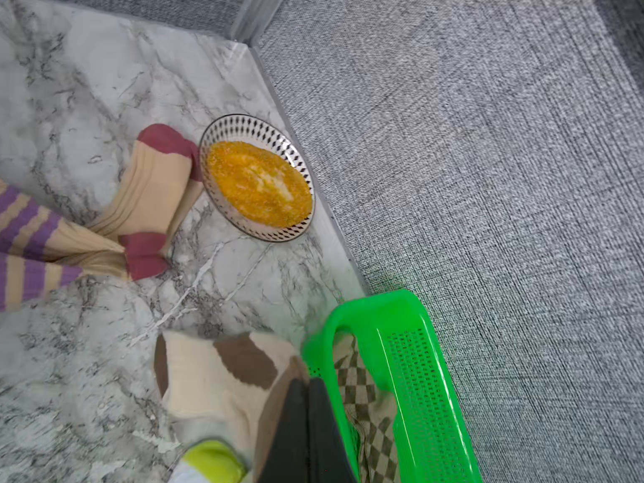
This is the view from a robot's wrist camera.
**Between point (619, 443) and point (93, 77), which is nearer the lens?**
point (93, 77)

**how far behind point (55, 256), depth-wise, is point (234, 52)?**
30.9 centimeters

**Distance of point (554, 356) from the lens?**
43.7 centimeters

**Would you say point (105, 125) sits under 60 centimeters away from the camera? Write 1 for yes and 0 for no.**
1

